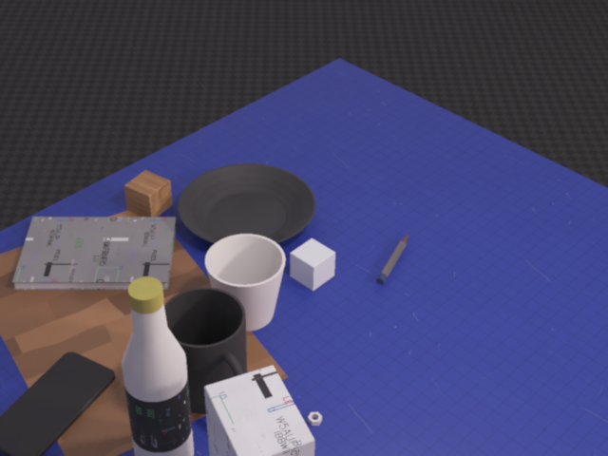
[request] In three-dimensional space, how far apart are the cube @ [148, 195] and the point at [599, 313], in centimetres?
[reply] Best guess: 58.6 centimetres.
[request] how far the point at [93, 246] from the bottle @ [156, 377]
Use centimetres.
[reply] Roughly 38.7 centimetres in a straight line.
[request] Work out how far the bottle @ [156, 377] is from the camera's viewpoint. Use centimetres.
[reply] Around 89.0 centimetres.
